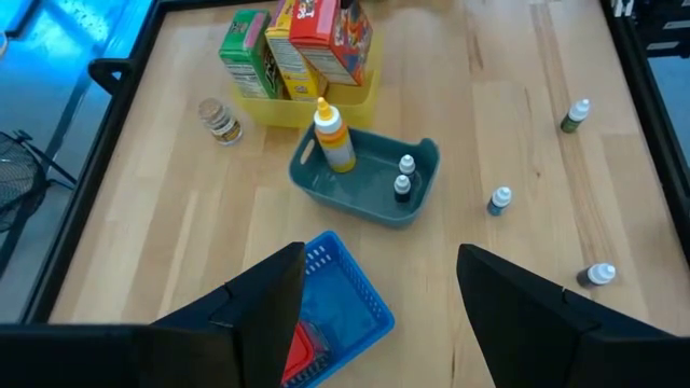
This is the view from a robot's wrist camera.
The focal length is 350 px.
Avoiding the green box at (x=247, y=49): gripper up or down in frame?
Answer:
Down.
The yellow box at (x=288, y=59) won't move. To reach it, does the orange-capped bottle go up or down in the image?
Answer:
Up.
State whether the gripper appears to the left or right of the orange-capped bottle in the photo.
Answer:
Right.
